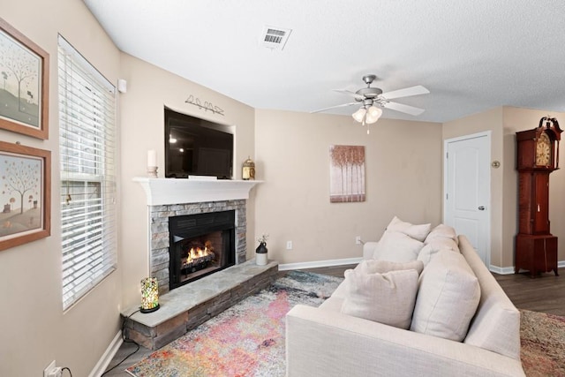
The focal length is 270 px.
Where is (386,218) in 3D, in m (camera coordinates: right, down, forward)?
(1.73, 0.50, 4.56)

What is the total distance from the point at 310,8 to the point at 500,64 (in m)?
2.02

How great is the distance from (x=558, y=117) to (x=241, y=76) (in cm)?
493

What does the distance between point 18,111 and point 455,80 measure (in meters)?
3.56

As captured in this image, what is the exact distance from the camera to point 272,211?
4.06 metres

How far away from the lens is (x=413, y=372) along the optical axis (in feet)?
3.63

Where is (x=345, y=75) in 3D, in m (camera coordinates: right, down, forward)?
(0.65, -1.16, 2.81)

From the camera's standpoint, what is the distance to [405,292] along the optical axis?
1.35 metres

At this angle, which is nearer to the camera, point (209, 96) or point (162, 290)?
point (162, 290)

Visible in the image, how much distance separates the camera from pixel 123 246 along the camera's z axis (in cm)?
226

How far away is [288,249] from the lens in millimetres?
4117

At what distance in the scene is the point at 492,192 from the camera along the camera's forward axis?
13.0 feet

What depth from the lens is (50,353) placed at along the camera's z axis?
4.39 feet

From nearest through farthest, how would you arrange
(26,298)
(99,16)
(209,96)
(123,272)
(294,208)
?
(26,298), (99,16), (123,272), (209,96), (294,208)

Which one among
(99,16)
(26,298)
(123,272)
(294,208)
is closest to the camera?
(26,298)

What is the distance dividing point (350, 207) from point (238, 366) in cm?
301

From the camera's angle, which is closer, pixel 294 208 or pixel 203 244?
pixel 203 244

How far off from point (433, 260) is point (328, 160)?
2.90 meters

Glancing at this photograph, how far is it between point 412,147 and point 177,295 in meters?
4.22

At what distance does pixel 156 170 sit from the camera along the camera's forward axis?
2439 mm

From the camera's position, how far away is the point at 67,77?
5.14ft

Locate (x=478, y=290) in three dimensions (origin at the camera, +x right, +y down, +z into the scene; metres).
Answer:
(0.85, 0.44, 1.19)

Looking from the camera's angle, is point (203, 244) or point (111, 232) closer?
point (111, 232)
